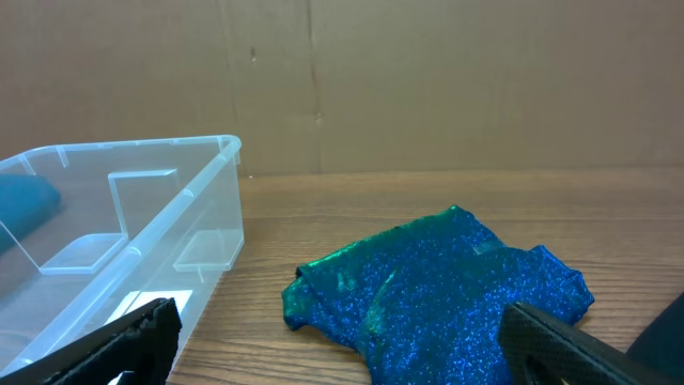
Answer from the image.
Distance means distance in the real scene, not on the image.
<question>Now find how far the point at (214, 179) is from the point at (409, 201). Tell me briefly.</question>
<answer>Estimated: 0.295 metres.</answer>
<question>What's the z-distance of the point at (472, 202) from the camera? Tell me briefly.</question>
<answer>Estimated at 0.505 metres.</answer>
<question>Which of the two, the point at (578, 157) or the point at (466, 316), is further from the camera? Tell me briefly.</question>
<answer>That would be the point at (578, 157).</answer>
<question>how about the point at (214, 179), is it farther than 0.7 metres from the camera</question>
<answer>Nope</answer>
